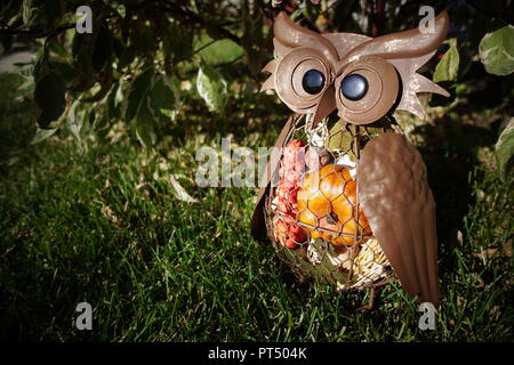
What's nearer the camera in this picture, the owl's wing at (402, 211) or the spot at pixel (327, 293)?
The owl's wing at (402, 211).

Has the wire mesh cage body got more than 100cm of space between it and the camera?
No.

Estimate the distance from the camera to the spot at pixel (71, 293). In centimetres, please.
94.9cm.

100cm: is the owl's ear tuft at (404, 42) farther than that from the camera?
No.

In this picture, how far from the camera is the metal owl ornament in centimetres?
79.0cm.

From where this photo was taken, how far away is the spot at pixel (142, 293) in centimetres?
90.2cm.

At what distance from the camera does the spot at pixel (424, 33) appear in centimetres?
72.5cm.

